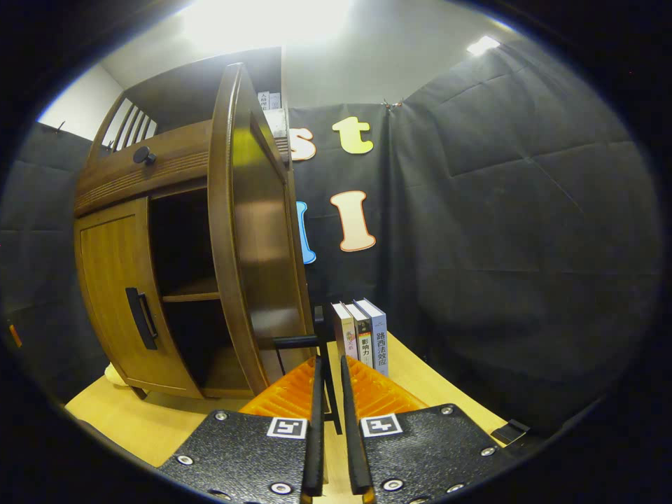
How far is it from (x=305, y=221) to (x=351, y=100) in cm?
100.9

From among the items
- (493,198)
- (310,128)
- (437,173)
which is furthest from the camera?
(310,128)

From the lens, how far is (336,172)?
1207 mm

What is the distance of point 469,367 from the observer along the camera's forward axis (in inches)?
25.98

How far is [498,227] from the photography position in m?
0.61

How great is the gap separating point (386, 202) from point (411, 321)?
0.74 metres

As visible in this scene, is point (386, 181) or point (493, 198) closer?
point (493, 198)

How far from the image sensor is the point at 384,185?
3.969 feet

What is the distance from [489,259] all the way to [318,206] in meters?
0.90

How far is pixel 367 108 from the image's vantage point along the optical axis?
1189 millimetres

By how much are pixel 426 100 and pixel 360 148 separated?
0.53m

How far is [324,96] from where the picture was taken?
1.17m

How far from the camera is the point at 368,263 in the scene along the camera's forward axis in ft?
4.05

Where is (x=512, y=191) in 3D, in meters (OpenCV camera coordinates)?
(0.571, -0.225, 0.534)

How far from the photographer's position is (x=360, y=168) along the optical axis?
3.960 feet

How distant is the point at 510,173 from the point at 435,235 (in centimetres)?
45.3

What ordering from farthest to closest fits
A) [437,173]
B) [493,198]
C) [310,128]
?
[310,128] > [437,173] > [493,198]

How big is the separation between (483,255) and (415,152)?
2.182 feet

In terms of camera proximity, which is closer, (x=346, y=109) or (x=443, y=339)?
(x=443, y=339)

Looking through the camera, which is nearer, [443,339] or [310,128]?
[443,339]

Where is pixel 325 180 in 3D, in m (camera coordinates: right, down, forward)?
(-0.058, -0.454, 1.207)

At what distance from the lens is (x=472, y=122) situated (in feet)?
1.98

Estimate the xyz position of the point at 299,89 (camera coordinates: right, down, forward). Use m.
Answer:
(-0.229, -1.255, 1.136)
